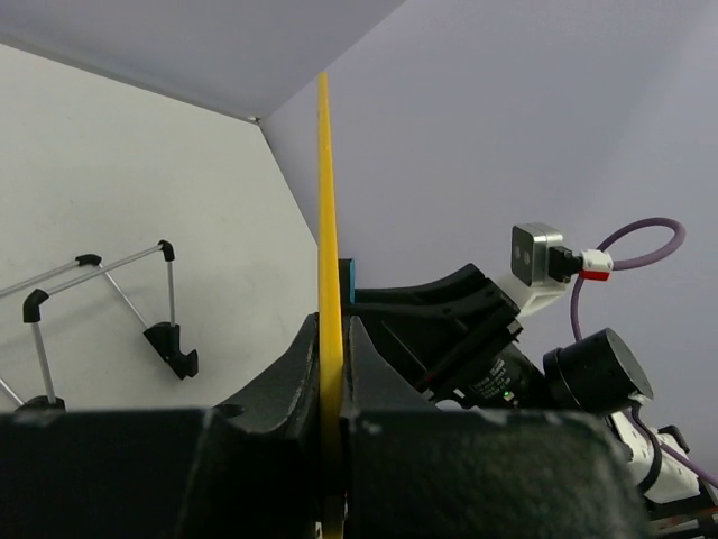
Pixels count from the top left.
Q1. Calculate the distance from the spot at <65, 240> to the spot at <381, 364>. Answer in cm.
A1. roughly 49.3 cm

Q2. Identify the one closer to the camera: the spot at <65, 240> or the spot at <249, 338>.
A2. the spot at <65, 240>

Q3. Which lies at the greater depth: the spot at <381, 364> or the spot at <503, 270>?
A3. the spot at <503, 270>

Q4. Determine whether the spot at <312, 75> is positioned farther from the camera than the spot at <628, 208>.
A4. yes

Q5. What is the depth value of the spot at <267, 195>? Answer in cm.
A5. roughly 85.7 cm

